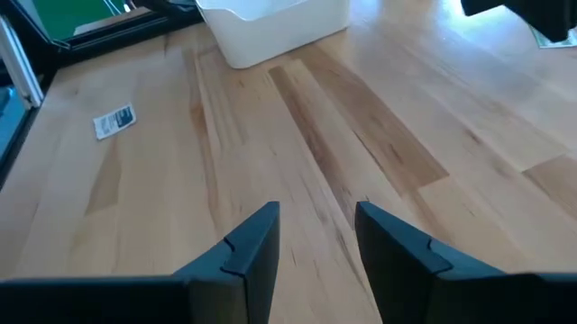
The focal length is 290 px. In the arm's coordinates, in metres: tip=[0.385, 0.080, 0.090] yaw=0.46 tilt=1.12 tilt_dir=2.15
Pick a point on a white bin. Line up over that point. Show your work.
White bin: pixel (259, 27)
Where the gripper would land: (350, 300)
Error right in the image ≈ -0.065 m
Error up in the image ≈ 0.293 m
Image right, in the arm's axes = (cos(yaw), sin(yaw)) = (cos(0.46), sin(0.46)) = (0.896, 0.444)
Image up, in the arm's axes = (-sin(yaw), cos(yaw)) = (-0.444, 0.896)
Move = error right × image right + error up × image up = -0.065 × (0.896, 0.444) + 0.293 × (-0.444, 0.896) = (-0.188, 0.234) m
Goal = tip + move = (0.385, 0.080) + (-0.188, 0.234) = (0.197, 0.314) m
Length of the move = √((-0.188)² + 0.234²) = 0.300 m
Lined up before moving (within 0.02 m)? 0.300 ≥ 0.02, so no
